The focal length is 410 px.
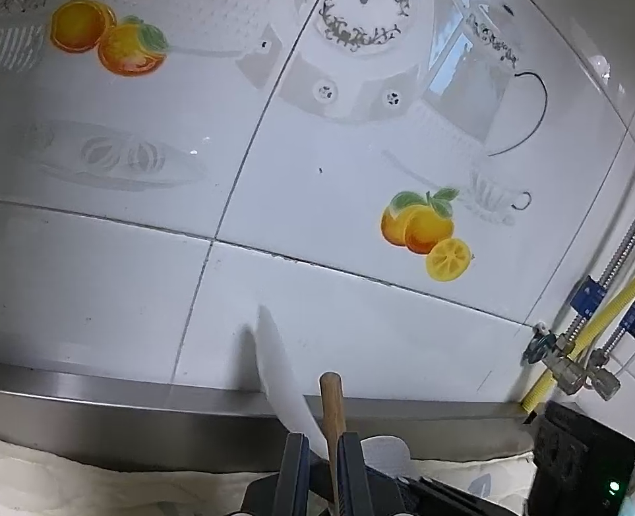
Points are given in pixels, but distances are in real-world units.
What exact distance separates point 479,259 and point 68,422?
33.3 cm

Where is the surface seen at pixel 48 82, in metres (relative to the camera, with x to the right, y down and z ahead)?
(-0.132, -0.096, 0.157)

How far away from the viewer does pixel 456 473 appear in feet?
1.317

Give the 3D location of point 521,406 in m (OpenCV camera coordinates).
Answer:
(0.277, 0.190, 0.470)

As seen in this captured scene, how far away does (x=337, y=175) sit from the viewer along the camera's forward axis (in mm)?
244

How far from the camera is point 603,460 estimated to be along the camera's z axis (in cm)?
12.6

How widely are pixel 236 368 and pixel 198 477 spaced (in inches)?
3.66

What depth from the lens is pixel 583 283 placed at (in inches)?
16.03

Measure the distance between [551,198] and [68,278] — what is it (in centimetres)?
37.9

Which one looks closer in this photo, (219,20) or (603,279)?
(219,20)

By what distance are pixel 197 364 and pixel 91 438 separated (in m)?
0.092

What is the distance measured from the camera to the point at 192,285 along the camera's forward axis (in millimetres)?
240

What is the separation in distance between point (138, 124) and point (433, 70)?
0.175 meters

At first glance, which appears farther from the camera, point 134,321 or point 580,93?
point 580,93

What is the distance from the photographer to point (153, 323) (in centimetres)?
24.0

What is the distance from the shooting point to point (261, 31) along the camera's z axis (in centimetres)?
18.9

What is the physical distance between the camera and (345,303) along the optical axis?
291mm

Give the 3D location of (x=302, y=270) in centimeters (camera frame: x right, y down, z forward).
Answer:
(-0.9, 0.8, 26.5)

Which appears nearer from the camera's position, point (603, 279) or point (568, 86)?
point (568, 86)

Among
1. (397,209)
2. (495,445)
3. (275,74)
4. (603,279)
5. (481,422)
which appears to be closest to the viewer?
(275,74)

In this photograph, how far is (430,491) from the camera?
20.4 centimetres

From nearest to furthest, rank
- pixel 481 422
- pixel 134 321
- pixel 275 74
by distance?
pixel 275 74, pixel 134 321, pixel 481 422

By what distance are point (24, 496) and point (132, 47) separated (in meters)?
0.295
